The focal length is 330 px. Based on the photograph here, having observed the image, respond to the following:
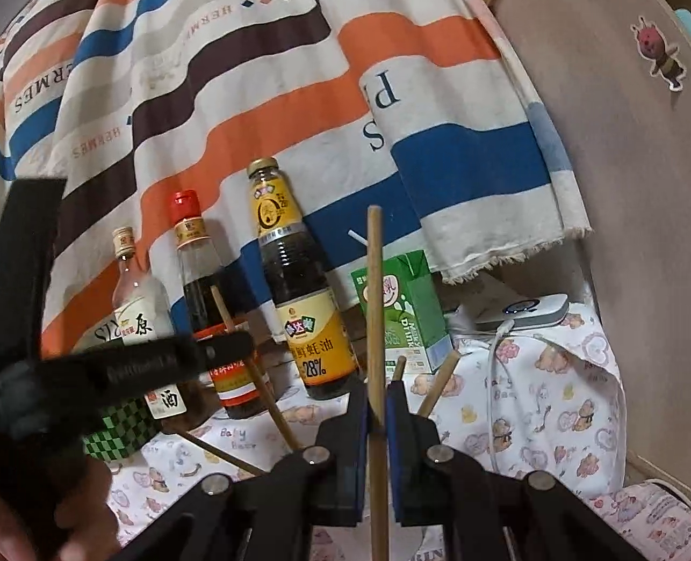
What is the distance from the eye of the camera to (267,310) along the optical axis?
0.343 meters

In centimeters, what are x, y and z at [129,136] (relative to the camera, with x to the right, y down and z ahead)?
(-33.7, -22.7, 39.2)

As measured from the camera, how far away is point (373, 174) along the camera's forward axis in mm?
333

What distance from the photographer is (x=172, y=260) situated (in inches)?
13.61

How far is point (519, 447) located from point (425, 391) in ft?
0.402

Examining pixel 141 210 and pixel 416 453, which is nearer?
pixel 416 453

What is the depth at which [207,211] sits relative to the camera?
378 mm

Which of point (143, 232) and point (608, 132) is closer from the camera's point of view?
point (608, 132)

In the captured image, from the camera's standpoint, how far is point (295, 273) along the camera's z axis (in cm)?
29.7

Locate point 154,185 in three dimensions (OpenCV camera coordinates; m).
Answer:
(-0.236, -0.119, 0.344)

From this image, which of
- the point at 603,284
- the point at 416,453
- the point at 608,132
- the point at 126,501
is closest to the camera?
the point at 416,453

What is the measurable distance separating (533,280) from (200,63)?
486mm

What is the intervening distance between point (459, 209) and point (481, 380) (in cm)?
15.4

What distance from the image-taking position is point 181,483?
0.949 ft

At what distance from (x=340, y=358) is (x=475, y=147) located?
218mm

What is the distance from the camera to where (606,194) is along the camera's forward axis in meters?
0.194

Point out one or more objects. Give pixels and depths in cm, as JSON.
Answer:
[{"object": "cartoon-print desk cloth", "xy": [550, 405], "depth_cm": 25.8}]

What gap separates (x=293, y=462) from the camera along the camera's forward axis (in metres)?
0.072
